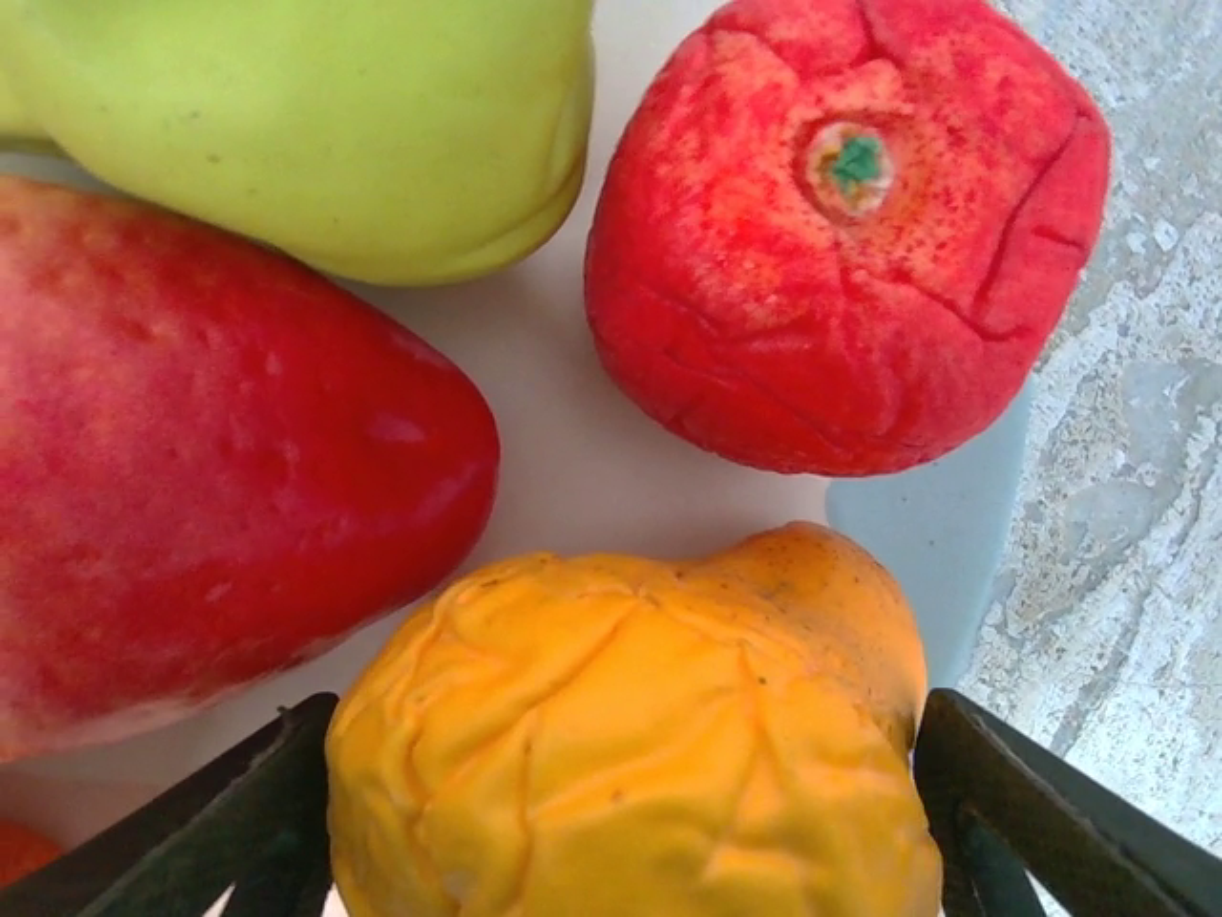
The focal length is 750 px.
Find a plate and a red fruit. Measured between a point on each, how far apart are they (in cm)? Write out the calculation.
Plate: pixel (573, 459), depth ~ 12.1 cm
Red fruit: pixel (841, 232), depth ~ 7.0 cm
Offset across the image ~ 3.5 cm
Depth offset = 12.1 - 7.0 = 5.1 cm
Straight-line distance = sqrt(offset across the image**2 + depth offset**2) = sqrt(3.5**2 + 5.1**2) = 6.2 cm
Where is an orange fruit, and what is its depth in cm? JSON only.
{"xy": [629, 707], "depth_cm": 7.1}
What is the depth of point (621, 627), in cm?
7.7
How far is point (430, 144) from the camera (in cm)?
6.7
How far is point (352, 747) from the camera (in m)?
0.077
